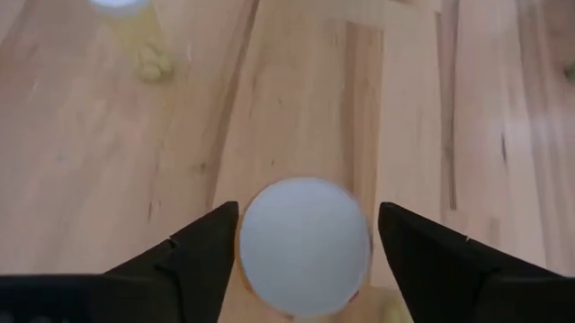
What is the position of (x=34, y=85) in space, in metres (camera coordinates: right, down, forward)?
(-0.144, -0.043, 0.165)

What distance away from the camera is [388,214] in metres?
0.10

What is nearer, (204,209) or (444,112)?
(204,209)

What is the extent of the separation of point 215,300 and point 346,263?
42 millimetres

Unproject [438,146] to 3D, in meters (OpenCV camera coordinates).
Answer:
(0.100, -0.010, 0.192)

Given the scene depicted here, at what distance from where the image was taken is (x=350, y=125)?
18.7 centimetres

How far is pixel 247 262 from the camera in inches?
3.59

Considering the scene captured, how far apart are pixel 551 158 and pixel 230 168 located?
0.719 ft

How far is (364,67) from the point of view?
0.20 m

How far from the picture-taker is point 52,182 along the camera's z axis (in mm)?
151

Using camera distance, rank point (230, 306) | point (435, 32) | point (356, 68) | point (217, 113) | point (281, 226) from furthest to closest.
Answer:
point (435, 32) → point (356, 68) → point (217, 113) → point (230, 306) → point (281, 226)

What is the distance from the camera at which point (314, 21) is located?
0.21m

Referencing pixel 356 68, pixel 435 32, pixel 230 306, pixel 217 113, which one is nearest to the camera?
pixel 230 306

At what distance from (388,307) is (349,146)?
0.09 metres

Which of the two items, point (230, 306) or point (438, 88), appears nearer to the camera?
point (230, 306)

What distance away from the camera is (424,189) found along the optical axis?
182mm

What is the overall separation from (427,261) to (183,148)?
0.446 ft

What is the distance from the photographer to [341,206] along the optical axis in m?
0.10

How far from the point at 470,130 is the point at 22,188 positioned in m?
0.27

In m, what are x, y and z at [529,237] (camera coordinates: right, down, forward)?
(0.152, 0.048, 0.182)

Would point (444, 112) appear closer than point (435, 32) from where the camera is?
Yes

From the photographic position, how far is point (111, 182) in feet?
0.51

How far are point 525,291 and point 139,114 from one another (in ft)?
0.59
